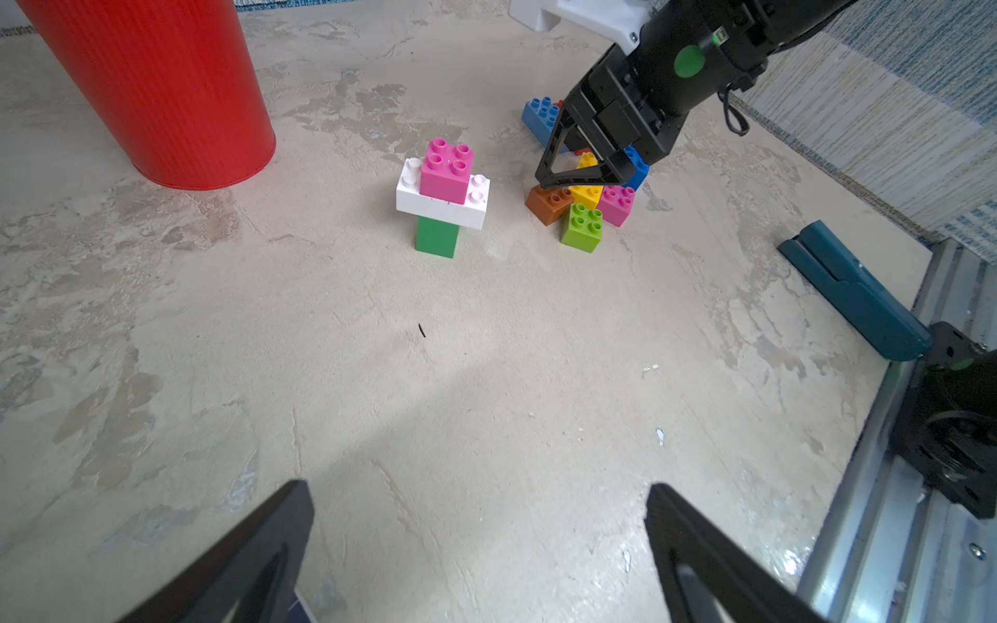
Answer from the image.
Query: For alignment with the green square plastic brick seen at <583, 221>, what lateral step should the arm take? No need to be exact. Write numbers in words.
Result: right nine centimetres
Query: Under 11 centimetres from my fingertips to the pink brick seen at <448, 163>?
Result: no
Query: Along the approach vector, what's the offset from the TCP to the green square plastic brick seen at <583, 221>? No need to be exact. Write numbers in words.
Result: twenty-four centimetres
